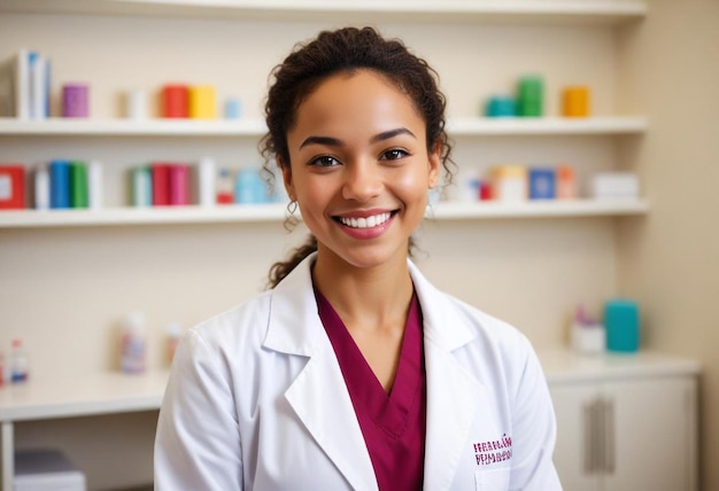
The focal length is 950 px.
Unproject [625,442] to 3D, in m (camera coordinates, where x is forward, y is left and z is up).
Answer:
(3.25, -0.91, -0.67)

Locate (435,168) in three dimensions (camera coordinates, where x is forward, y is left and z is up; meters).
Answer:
(1.56, -0.12, 0.13)

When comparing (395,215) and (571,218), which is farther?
(571,218)

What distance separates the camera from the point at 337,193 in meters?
1.36

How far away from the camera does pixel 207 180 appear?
3.18m

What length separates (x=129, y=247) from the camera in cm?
327

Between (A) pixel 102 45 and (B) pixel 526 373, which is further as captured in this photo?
(A) pixel 102 45

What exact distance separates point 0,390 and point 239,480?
190 cm

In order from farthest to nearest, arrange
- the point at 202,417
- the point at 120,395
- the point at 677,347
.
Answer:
the point at 677,347 > the point at 120,395 > the point at 202,417

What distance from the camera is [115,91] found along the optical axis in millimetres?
3209

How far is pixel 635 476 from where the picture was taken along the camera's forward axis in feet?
10.7

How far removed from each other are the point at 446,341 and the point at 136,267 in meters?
1.99

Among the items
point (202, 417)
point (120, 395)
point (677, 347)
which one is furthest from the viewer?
point (677, 347)

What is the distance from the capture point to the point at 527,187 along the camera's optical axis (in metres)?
3.56

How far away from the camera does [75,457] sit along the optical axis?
324cm

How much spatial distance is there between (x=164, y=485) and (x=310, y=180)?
48 cm

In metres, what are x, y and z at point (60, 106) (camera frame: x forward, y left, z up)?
(3.16, 0.99, 0.46)

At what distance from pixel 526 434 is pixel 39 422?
218 centimetres

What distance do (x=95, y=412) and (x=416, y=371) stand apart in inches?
63.3

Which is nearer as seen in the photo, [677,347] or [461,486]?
[461,486]

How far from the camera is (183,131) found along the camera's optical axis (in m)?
3.11

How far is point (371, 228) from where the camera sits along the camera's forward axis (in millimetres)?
1369

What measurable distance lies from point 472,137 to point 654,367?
1058 mm
